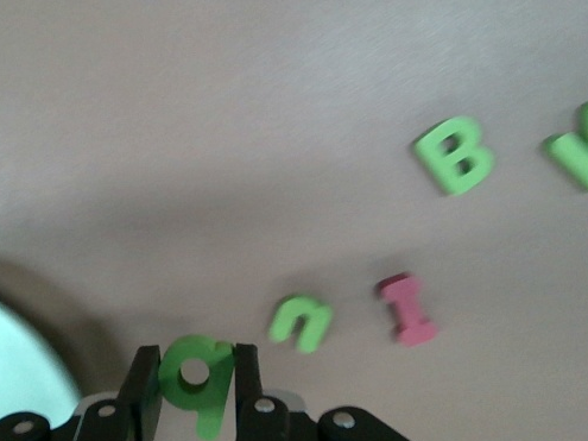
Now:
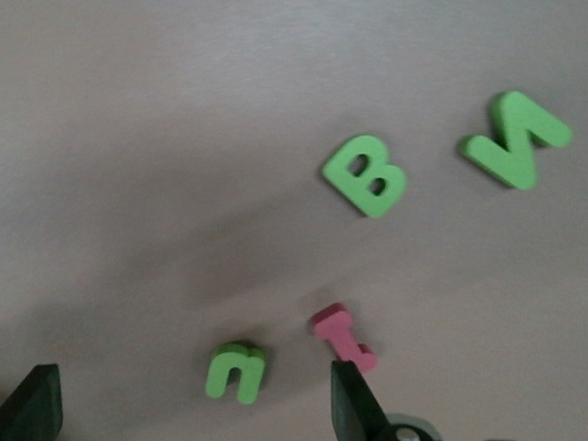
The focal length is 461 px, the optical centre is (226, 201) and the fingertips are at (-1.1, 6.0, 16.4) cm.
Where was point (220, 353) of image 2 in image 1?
[289, 300]
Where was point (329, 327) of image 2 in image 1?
[396, 293]
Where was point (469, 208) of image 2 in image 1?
[547, 202]
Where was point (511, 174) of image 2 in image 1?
out of view
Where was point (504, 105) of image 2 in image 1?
out of view
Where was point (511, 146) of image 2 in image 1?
out of view
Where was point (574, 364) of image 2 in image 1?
out of view
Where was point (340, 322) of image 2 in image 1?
[406, 290]
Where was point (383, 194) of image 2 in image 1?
[468, 175]
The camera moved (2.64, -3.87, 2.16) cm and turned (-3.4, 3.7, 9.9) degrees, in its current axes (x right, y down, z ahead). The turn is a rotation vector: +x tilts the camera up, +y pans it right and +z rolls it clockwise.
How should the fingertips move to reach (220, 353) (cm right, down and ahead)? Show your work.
In image 1: (289, 300)
Lens distortion: small
Corrected for the turn = (289, 300) rotated by (3.4, -3.7, -9.9) degrees = (272, 262)
Parallax in y = 262 - 353 = -91 px
Pixels from centre = 262 - 201 = 61 px
Depth = (focal length * move down - pixels from centre * move ahead) / parallax = (461 * (-3.87) - 61 * 2.16) / (-91) = (-1784.07 - 131.76) / (-91) = -1915.83 / (-91) = 21.1 cm
Right of the camera = (x - centre x) * depth / focal length = (220 - 226) * 21.1 / 461 = -0.3 cm
Down from the camera = (y - centre y) * depth / focal length = (353 - 201) * 21.1 / 461 = 7.0 cm
Offset = (right, down, depth) - fingertips = (-0.3, 7.0, 21.1) - (-1.1, 6.0, 16.4) = (0.8, 1.0, 4.7) cm
If I closed now, would that point be between the fingertips? no
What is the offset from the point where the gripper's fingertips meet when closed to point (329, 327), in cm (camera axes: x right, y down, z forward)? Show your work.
In image 1: (396, 293)
Lens distortion: small
Corrected for the turn = (396, 293) rotated by (3.4, -3.7, -9.9) degrees = (372, 236)
Parallax in y = 236 - 327 = -91 px
Pixels from centre = 236 - 201 = 35 px
Depth = (focal length * move down - pixels from centre * move ahead) / parallax = (461 * (-3.87) - 35 * 2.16) / (-91) = (-1784.07 - 75.6) / (-91) = -1859.67 / (-91) = 20.4 cm
Right of the camera = (x - centre x) * depth / focal length = (329 - 226) * 20.4 / 461 = 4.6 cm
Down from the camera = (y - centre y) * depth / focal length = (327 - 201) * 20.4 / 461 = 5.6 cm
Offset = (right, down, depth) - fingertips = (4.6, 5.6, 20.4) - (-1.1, 6.0, 16.4) = (5.7, -0.4, 4.0) cm
If I closed now, would that point be between the fingertips? no
